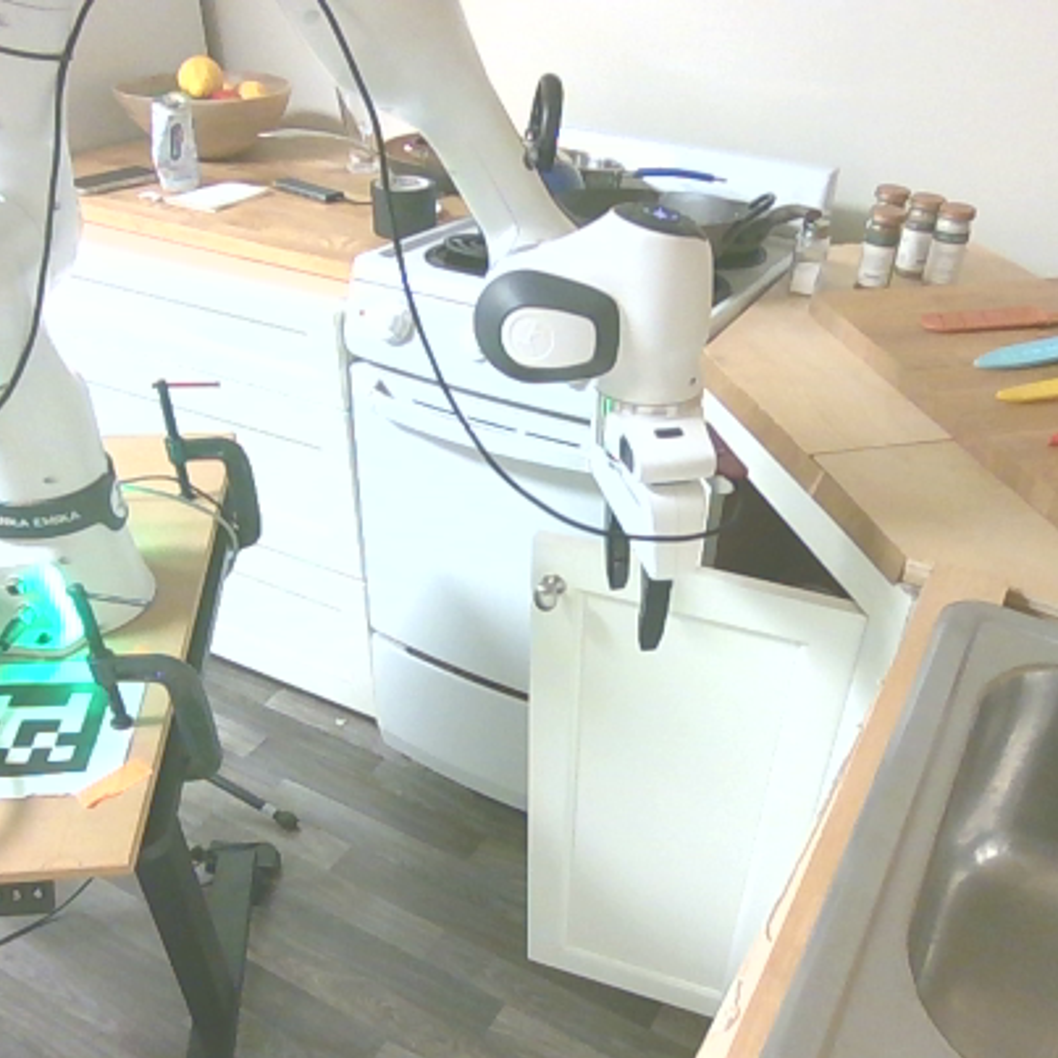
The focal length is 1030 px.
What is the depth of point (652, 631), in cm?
89.8
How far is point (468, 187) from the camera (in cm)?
80.9
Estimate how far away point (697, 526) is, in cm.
78.8
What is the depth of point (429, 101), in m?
0.726
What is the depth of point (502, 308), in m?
0.742
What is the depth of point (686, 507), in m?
0.781
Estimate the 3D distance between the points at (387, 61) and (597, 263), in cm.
18.6
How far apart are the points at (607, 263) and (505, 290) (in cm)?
7.5
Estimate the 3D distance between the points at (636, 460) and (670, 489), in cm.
3.4
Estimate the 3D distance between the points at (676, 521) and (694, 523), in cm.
1.5
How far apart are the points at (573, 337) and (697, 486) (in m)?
0.144
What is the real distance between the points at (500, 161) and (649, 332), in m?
0.187
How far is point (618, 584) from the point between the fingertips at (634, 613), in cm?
4.1
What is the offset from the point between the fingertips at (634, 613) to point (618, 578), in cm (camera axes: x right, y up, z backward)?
-1.3, 3.2, -2.4
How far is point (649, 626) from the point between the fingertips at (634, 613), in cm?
5.4
